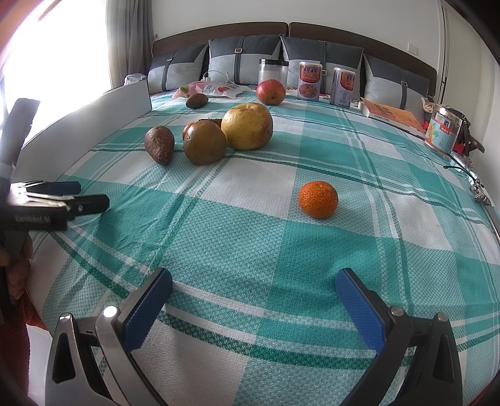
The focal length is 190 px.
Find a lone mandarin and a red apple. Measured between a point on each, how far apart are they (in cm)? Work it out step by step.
Lone mandarin: pixel (318, 200), depth ≈ 13.3 cm
Red apple: pixel (270, 91), depth ≈ 36.4 cm
Gap in the image plane ≈ 26.3 cm
Depth gap = 36.4 − 13.3 = 23.1 cm
Distance = √(gap in the image plane² + depth gap²) = √(26.3² + 23.1²) = 35.0 cm
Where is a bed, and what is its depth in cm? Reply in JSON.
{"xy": [250, 250], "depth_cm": 12.4}
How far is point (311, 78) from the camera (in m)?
0.41
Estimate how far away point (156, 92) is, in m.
1.23
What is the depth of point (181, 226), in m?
0.14
